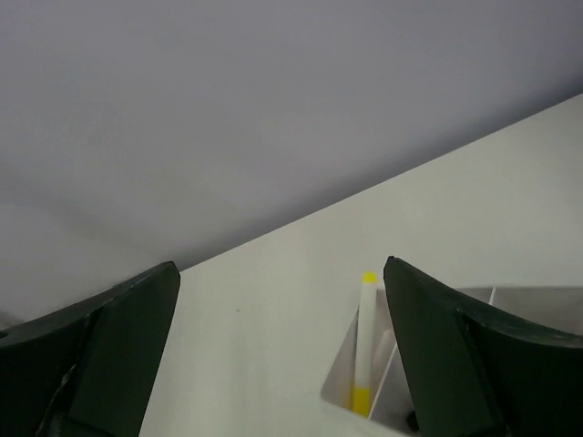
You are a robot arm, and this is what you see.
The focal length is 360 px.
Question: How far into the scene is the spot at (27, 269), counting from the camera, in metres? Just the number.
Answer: 0.513

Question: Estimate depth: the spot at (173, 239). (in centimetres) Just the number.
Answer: 51.2

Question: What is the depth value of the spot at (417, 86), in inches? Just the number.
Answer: 16.0

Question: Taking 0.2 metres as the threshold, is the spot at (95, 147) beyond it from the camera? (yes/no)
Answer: yes

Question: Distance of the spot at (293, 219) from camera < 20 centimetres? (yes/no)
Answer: no

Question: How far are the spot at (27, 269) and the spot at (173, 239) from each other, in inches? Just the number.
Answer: 8.5

